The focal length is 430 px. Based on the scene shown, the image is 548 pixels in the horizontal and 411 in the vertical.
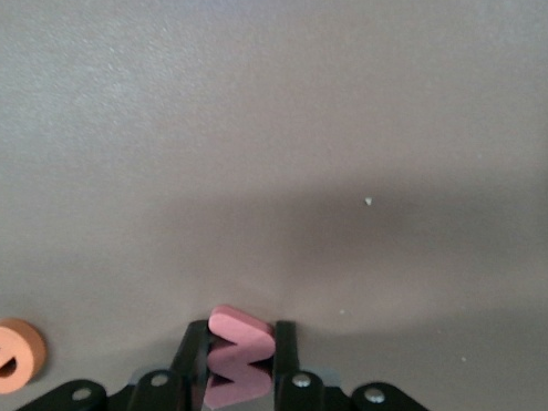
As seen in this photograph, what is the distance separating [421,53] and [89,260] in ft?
0.455

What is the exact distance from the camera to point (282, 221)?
153 millimetres

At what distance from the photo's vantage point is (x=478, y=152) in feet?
0.489

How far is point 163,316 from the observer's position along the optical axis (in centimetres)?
15.8

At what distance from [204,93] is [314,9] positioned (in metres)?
0.048

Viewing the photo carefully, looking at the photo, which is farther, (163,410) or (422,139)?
(422,139)

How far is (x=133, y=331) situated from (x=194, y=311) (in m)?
0.024

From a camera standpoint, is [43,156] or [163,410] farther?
[43,156]

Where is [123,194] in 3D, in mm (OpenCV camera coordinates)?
(-54, -4, 153)

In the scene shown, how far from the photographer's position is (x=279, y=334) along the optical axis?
0.148 meters

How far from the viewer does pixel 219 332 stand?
14.8cm

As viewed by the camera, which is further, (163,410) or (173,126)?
(173,126)

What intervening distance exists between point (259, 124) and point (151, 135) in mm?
38

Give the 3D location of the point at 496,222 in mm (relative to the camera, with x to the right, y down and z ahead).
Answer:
(79, 6, 152)

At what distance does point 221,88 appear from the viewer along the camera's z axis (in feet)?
0.484

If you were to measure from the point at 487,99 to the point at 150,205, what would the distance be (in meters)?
0.124

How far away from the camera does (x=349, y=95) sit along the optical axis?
0.147 m

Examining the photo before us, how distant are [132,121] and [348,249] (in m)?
0.089

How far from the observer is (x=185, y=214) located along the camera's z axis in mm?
153

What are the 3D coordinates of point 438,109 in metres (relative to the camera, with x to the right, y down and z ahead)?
(0.057, -0.033, 0.147)

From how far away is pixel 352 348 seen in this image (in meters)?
0.159
